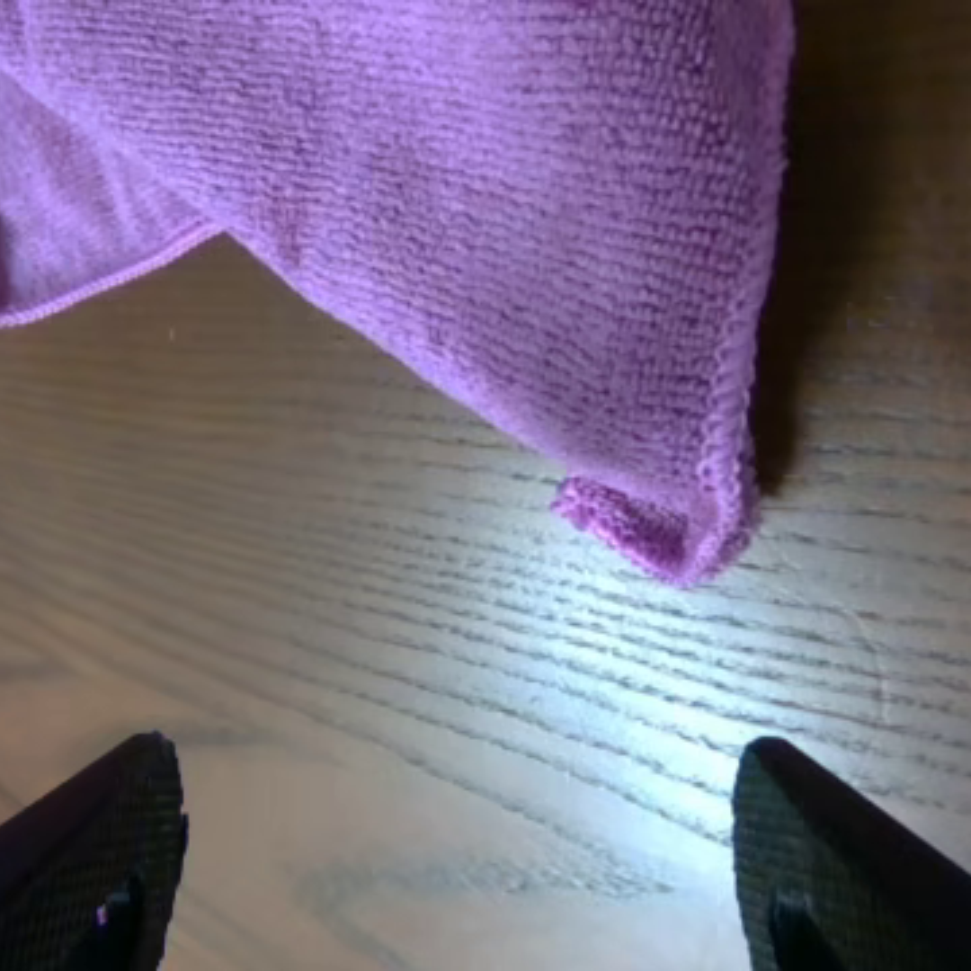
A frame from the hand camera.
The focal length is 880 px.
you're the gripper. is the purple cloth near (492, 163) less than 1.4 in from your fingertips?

No.

